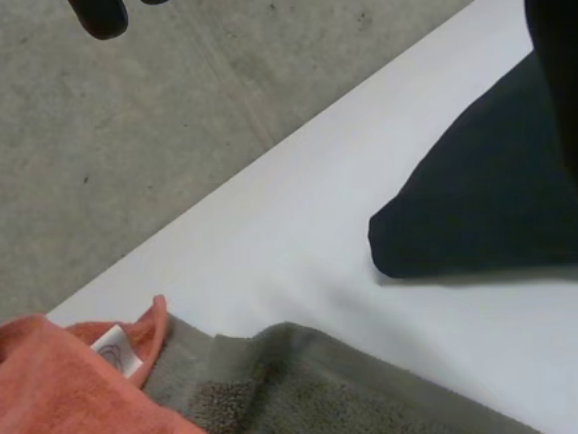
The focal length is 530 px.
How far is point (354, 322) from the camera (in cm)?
29.5
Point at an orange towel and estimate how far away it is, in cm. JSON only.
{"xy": [31, 395], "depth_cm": 30.5}
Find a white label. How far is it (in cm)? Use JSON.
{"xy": [114, 345], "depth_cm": 33.7}
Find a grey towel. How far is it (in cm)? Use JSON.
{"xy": [286, 395], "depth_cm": 25.7}
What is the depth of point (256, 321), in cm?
34.4
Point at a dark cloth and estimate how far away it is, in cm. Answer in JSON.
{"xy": [490, 202], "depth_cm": 26.9}
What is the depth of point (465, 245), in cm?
28.2
